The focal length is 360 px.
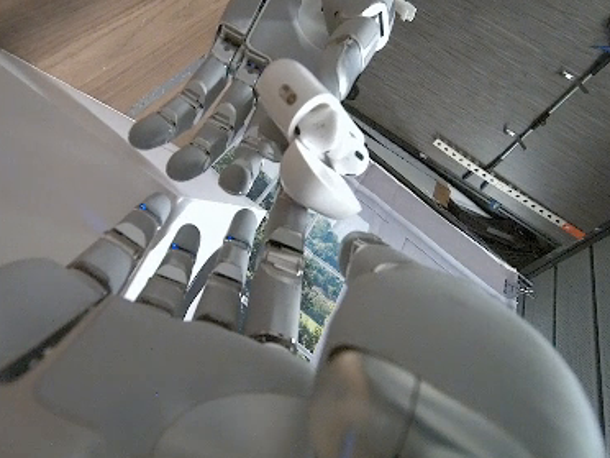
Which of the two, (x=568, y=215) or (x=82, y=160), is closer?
(x=82, y=160)

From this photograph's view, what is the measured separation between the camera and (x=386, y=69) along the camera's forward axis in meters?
1.114

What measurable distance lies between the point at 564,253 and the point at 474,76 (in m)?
0.637

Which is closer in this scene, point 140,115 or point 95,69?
point 95,69

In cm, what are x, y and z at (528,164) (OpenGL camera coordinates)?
(62.6, 16.8, -117.7)

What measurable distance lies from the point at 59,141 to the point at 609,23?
3.790ft

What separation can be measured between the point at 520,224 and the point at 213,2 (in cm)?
115.9

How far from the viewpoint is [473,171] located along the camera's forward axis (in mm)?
1225

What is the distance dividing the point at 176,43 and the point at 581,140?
3.548 feet

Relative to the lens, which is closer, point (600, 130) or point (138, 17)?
point (138, 17)

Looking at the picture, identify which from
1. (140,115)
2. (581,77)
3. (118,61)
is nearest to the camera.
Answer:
(118,61)

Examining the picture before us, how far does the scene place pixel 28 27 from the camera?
25.9cm

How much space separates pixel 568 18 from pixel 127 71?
1002mm

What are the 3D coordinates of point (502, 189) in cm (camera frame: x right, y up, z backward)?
(58.9, 11.0, -124.1)

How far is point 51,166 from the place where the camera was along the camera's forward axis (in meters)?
0.182

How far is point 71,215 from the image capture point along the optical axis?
7.13 inches

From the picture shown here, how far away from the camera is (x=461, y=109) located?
44.42 inches

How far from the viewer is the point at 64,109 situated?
0.620 ft

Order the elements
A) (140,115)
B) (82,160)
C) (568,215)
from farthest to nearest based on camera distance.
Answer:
1. (568,215)
2. (140,115)
3. (82,160)

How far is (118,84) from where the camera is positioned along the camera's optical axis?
400 millimetres

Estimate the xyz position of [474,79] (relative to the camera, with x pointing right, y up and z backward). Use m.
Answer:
(0.440, 0.368, -1.074)

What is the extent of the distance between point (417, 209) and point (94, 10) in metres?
0.743

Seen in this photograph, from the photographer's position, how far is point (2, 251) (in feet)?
0.602
